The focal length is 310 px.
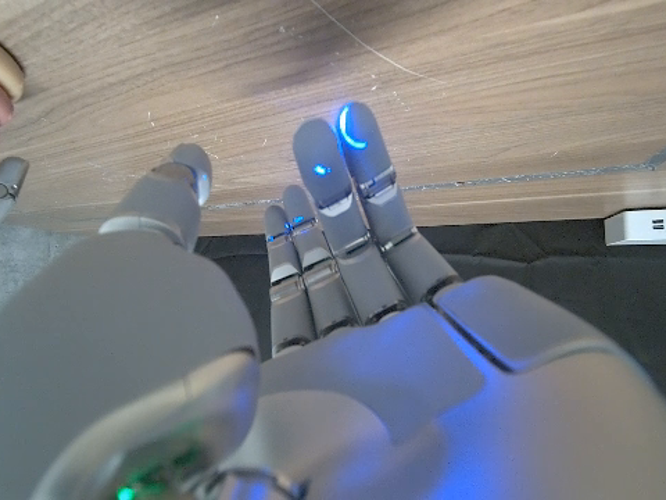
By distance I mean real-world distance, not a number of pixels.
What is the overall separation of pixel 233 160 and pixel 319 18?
209 millimetres

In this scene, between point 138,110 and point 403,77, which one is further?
point 138,110

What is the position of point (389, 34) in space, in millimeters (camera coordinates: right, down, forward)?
(30, -106, 170)

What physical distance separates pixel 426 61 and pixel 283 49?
0.279 feet

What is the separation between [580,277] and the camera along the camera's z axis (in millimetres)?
557

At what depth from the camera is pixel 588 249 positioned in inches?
22.04

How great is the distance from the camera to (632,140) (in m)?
0.277

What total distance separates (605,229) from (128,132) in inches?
28.23

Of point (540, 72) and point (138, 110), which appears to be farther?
point (138, 110)

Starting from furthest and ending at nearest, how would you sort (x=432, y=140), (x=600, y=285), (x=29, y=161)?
(x=600, y=285) → (x=29, y=161) → (x=432, y=140)

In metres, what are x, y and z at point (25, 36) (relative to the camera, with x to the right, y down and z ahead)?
(-0.174, -0.111, 0.177)

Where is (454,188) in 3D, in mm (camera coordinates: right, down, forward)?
(160, -74, 412)

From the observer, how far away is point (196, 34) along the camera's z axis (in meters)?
0.172

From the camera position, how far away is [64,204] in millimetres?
557

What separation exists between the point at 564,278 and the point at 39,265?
1252mm

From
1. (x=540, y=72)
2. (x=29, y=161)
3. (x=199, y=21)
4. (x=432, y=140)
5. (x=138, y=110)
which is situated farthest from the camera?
(x=29, y=161)

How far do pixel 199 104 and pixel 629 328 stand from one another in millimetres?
698

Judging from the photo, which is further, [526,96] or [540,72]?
[526,96]

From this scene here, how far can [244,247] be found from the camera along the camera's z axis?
825mm

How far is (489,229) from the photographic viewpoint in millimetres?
618

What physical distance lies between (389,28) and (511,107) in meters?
0.122

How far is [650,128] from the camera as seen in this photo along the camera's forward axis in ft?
0.845

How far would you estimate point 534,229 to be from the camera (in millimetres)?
593
